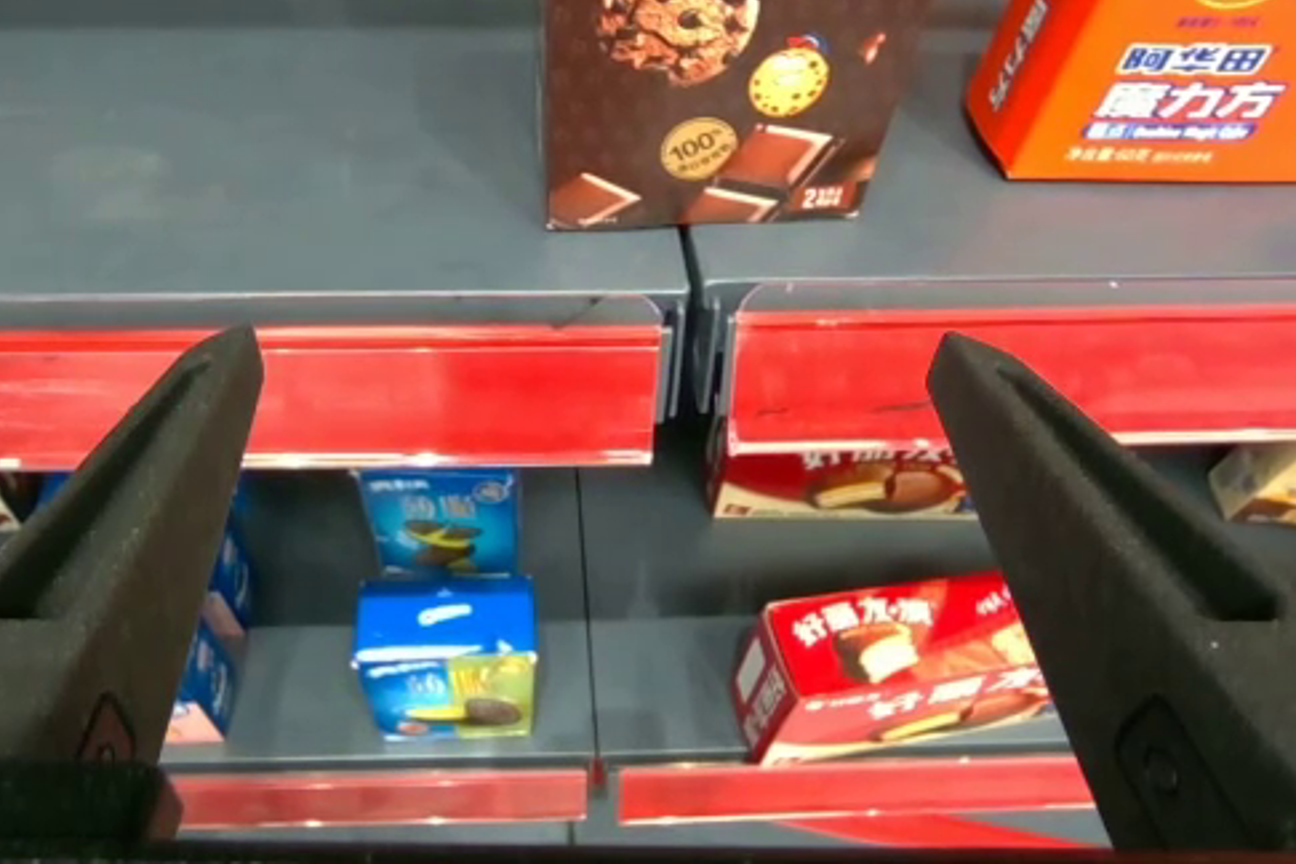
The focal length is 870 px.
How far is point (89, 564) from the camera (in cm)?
8.1
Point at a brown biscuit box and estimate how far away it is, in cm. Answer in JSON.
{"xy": [732, 9], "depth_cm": 18.6}
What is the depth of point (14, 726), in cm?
6.5
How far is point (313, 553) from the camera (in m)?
0.564
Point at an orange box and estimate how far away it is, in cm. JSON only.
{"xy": [1193, 54], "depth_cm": 20.8}
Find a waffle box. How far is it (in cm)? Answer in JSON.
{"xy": [884, 665], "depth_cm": 43.6}
